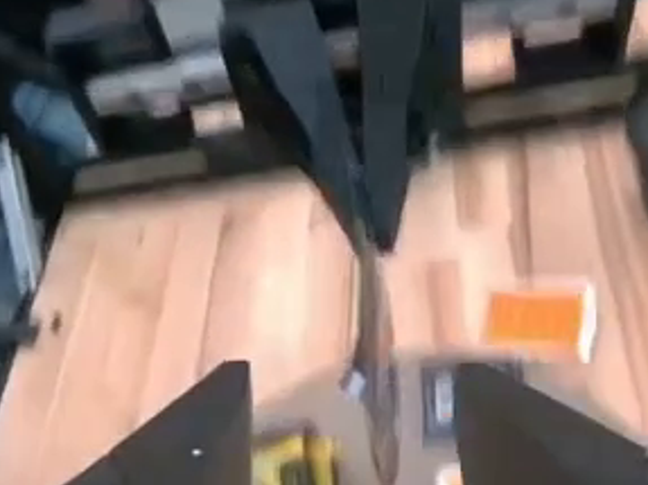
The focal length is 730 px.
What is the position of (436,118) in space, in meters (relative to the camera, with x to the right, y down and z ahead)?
(0.036, -0.040, 0.242)

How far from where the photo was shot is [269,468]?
483 mm

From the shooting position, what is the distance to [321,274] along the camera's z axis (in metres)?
0.658

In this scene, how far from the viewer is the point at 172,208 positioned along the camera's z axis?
0.764 m

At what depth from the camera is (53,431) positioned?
2.043 feet

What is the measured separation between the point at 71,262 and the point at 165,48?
56.8 cm

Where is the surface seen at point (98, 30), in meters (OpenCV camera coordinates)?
(-0.070, -0.066, 0.225)

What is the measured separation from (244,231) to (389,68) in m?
0.520

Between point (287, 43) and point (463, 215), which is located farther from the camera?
point (463, 215)

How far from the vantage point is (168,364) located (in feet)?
2.097

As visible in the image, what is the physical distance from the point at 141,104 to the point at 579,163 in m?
0.505

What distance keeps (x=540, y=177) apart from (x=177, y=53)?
49.1 cm

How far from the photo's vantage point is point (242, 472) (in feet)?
0.292

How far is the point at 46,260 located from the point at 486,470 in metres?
0.747

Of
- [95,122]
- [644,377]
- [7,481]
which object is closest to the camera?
[95,122]

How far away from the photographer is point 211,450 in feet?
0.242

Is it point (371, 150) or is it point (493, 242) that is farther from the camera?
point (493, 242)

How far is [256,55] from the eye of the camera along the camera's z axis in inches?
8.49

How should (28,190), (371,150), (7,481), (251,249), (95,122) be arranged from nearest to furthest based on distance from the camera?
(371,150)
(95,122)
(7,481)
(251,249)
(28,190)

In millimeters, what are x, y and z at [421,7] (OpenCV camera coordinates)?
(27, -66, 210)

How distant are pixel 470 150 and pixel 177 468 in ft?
2.179

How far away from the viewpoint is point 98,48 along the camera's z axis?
9.24 inches

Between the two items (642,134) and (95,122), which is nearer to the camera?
(95,122)
